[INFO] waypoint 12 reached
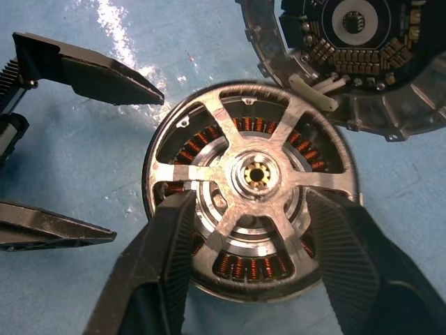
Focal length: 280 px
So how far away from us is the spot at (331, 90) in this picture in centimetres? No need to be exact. 12 cm
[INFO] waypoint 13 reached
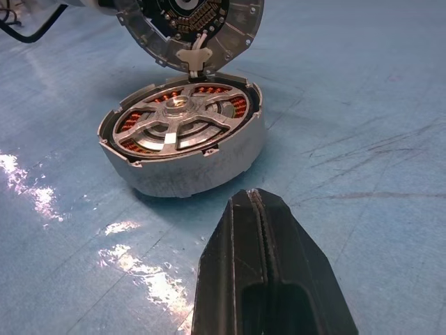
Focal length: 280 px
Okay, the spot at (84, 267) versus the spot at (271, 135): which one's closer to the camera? the spot at (84, 267)
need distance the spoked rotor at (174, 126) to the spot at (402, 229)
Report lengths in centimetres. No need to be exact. 12 cm
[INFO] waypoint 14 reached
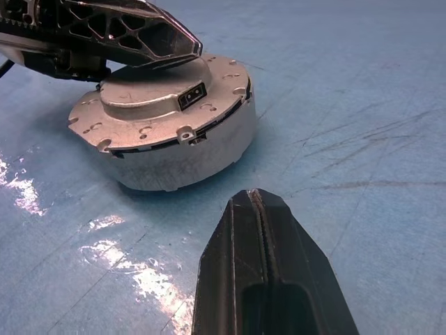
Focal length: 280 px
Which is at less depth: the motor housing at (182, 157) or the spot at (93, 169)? the motor housing at (182, 157)
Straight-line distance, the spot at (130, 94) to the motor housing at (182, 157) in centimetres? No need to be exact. 4 cm
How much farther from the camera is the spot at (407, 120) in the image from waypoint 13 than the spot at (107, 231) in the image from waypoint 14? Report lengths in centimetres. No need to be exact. 3 cm
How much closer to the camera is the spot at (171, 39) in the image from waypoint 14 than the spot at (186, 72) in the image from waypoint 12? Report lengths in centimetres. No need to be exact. 7 cm
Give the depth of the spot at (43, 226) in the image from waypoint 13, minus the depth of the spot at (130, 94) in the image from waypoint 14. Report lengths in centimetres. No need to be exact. 3 cm
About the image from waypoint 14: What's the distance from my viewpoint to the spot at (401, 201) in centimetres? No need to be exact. 12 cm
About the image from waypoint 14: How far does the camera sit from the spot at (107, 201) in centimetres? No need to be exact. 15 cm
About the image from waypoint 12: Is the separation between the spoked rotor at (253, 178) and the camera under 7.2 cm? no
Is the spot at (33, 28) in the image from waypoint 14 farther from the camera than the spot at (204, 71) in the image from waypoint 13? no
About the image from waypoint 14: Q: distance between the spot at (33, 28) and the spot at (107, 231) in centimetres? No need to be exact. 10 cm
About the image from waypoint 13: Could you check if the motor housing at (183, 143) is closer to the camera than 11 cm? no
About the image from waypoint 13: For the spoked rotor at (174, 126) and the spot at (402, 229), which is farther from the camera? the spoked rotor at (174, 126)
